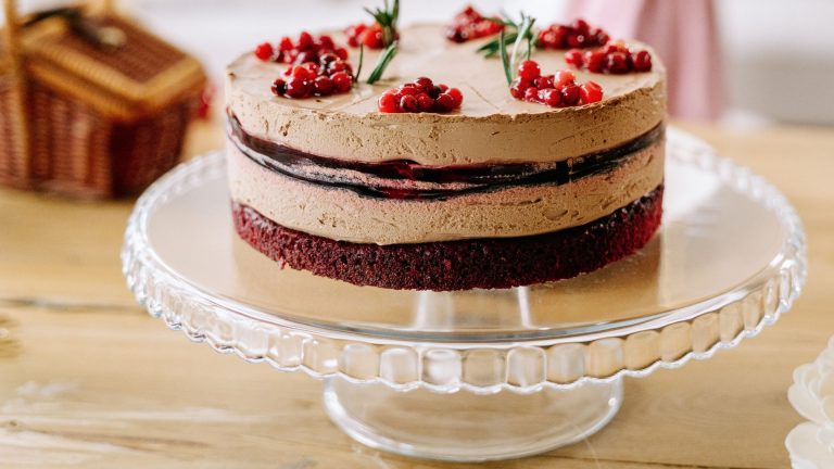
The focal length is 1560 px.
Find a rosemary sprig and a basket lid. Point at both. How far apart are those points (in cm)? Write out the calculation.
Rosemary sprig: at (516, 47), depth ≈ 76.8 cm
Basket lid: at (110, 68), depth ≈ 104.2 cm
Offset across the image ≈ 25.4 cm
Depth offset = 104.2 - 76.8 = 27.4 cm
Distance = sqrt(offset across the image^2 + depth offset^2) = sqrt(25.4^2 + 27.4^2) = 37.4 cm
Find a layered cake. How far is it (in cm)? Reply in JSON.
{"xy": [445, 165], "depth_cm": 69.8}
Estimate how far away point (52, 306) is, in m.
0.88
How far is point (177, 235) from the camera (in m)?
0.79
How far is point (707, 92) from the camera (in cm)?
136.3
